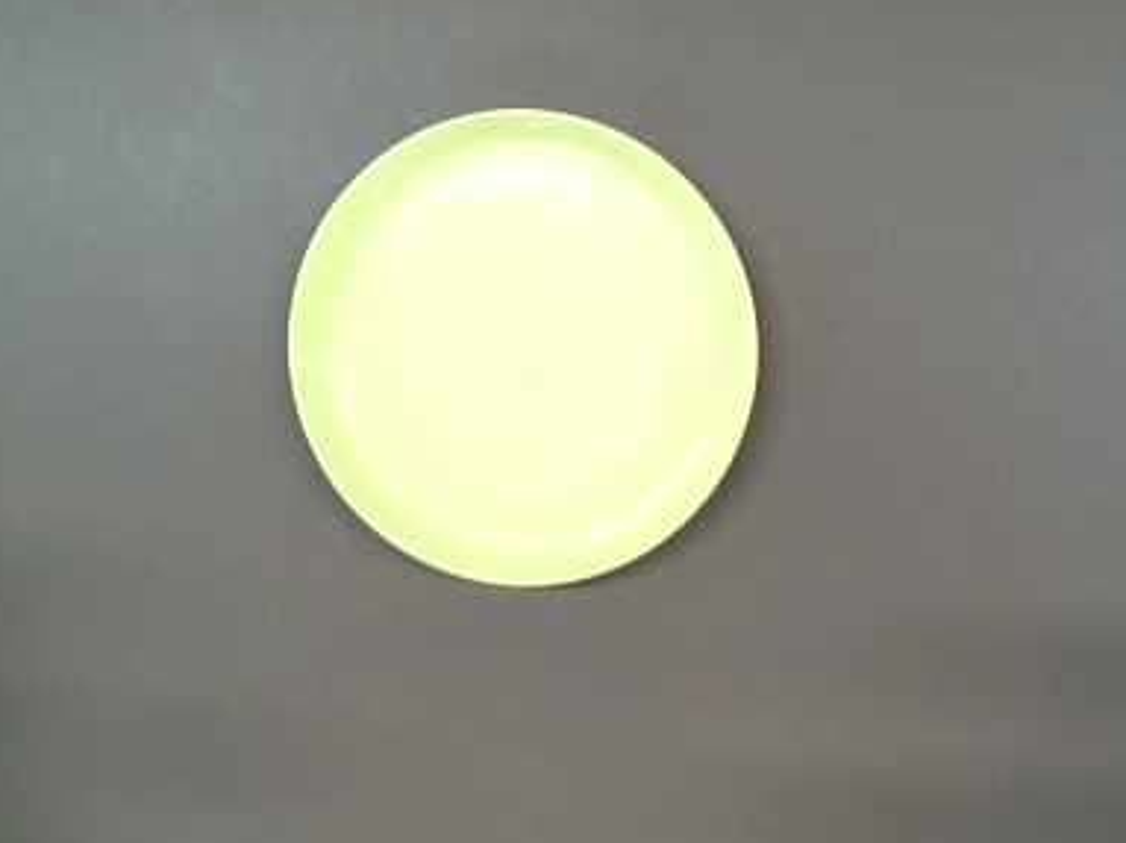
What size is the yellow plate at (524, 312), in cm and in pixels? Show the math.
Actual size ≈ 18.4 cm
Edge pixels: (523, 110), (523, 583)
Size in pixels = 583 - 110 = 473 px
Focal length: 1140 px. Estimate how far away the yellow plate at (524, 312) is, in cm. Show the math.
Distance from the camera = focal length × actual size / size in pixels = 1140 × 18.4 / 473 = 44.3 cm
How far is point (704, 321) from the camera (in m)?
0.45
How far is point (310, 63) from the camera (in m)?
0.45
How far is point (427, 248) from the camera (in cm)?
44.9
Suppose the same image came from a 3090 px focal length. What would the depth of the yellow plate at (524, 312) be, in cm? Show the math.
Distance from the camera = focal length × actual size / size in pixels = 3090 × 18.4 / 473 = 120.2 cm
